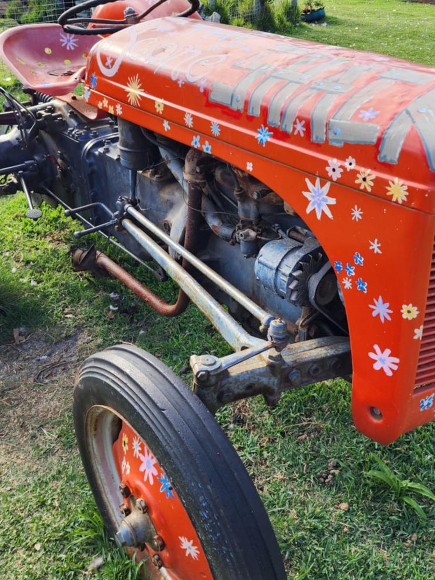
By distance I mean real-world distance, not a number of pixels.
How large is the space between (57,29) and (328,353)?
2859 mm

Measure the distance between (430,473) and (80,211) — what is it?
1.94m

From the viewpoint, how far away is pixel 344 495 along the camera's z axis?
219 centimetres

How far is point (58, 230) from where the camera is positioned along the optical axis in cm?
383

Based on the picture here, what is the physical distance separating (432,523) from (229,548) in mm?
1007

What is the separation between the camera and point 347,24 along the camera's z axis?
36.2 ft

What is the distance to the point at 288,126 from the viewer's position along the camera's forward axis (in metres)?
1.53

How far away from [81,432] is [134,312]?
1.21 meters

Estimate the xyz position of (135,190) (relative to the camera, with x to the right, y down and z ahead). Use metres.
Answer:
(-0.35, -0.43, 2.63)

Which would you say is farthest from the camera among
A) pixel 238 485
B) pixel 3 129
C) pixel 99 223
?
pixel 3 129

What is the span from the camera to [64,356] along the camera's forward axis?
2.88 m

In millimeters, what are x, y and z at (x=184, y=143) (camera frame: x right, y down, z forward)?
(-114, -501, 2072)

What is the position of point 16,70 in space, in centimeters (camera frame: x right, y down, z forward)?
(-108, -118, 327)

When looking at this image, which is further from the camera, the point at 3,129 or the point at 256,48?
the point at 3,129

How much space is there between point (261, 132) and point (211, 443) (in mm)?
802

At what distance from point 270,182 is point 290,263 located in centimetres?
25

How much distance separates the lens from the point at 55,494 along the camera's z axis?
224 cm

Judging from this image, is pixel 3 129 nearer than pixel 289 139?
No

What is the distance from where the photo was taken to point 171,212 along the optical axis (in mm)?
2446

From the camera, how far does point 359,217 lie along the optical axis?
1422 mm

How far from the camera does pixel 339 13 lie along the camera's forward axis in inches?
487

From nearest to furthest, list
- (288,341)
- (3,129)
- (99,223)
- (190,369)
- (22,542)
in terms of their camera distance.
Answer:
(288,341)
(22,542)
(190,369)
(99,223)
(3,129)

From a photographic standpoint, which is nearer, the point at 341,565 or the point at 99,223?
the point at 341,565
